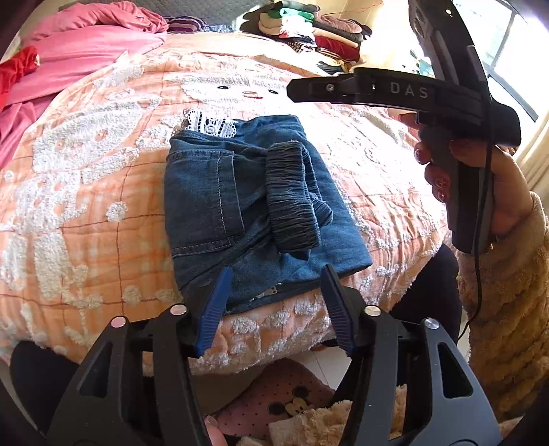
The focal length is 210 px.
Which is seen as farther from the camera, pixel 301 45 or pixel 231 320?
pixel 301 45

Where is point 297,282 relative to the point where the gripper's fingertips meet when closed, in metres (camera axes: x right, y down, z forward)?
(0.021, 0.021, 0.049)

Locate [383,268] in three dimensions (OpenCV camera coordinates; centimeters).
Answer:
(13.9, 6.3, 23.9)

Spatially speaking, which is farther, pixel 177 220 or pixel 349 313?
pixel 177 220

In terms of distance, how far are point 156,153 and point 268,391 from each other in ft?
1.372

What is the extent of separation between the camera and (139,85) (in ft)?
1.107

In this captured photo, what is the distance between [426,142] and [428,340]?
0.461 feet

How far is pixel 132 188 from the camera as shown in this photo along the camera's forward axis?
0.186m

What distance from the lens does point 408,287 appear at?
0.257 m

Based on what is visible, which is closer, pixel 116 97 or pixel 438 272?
pixel 438 272

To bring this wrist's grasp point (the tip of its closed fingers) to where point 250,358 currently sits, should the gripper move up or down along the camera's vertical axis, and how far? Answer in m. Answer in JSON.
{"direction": "down", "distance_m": 0.106}

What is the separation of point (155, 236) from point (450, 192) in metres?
0.255

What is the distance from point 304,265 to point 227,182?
0.101 metres

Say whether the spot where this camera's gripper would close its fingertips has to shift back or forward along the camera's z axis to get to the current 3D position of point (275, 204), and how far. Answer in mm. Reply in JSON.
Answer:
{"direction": "forward", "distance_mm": 28}

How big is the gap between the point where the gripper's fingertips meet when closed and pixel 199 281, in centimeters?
5.2

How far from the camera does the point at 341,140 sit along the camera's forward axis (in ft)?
1.143

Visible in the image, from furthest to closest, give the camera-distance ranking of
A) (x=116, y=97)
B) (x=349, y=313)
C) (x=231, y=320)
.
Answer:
(x=116, y=97) → (x=231, y=320) → (x=349, y=313)

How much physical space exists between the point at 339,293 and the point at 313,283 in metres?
0.104

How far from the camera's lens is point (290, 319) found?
0.188 meters

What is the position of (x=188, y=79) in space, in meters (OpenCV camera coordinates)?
(-0.191, -0.311, 0.368)

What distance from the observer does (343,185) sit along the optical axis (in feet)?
0.911

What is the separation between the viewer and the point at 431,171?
0.133m

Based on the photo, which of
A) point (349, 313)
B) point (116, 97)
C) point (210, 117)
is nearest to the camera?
point (349, 313)

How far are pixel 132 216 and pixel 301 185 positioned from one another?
6.36 inches

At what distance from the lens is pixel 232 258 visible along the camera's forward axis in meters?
0.145

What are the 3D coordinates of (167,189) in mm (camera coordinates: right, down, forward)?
(-93, -26, 168)

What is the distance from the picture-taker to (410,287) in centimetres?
25.6
